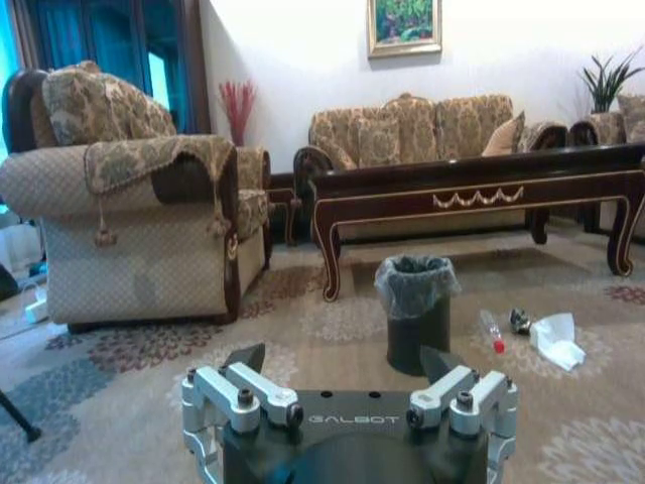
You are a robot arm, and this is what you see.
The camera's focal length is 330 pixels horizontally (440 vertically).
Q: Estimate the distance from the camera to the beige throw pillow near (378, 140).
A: 312.6 cm
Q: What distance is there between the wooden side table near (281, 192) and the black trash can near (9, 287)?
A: 197.3 cm
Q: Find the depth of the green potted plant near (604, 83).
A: 318.9 cm
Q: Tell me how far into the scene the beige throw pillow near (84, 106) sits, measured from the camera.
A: 147.9 cm
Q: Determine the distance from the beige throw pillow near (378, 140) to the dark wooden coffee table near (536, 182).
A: 169.9 cm
